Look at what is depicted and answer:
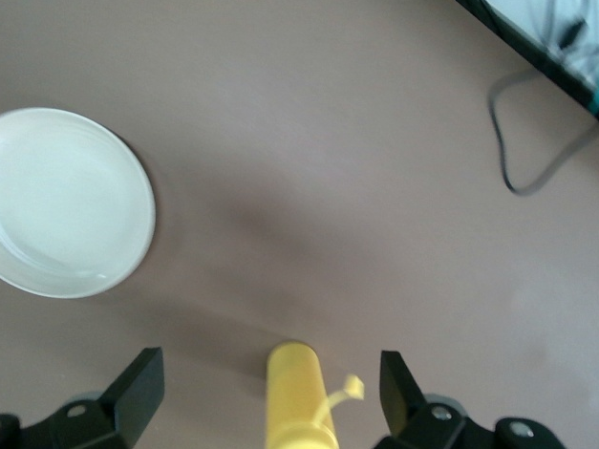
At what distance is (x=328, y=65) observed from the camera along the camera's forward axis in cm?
40.1

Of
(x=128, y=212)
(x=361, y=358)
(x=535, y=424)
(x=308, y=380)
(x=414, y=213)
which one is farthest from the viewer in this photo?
(x=361, y=358)

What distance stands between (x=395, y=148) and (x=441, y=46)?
0.121m

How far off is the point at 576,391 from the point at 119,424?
0.608m

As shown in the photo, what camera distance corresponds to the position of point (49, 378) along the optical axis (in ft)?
1.444

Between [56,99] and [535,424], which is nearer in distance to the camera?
[535,424]

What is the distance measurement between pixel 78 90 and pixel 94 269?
0.194 meters

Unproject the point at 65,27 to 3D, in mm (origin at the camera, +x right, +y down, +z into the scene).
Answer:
(-238, -201, 373)

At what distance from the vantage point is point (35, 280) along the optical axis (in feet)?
1.320

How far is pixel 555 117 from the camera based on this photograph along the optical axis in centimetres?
43.2

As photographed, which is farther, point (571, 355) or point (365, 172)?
point (571, 355)

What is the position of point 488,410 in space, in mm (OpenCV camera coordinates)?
(257, 253, 497)

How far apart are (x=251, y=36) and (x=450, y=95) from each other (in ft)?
0.752

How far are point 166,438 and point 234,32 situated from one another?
19.39 inches

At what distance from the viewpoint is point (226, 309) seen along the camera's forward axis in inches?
17.32

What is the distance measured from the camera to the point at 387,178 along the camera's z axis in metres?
0.428

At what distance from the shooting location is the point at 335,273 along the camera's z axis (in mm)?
444

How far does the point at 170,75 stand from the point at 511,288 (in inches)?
18.80

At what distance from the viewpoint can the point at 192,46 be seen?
1.268 feet

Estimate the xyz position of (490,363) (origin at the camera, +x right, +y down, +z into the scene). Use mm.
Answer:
(252, 184, 484)

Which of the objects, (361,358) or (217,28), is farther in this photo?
(361,358)

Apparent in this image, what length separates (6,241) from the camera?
399mm

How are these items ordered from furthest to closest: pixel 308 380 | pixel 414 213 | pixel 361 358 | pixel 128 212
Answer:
pixel 361 358 → pixel 414 213 → pixel 128 212 → pixel 308 380
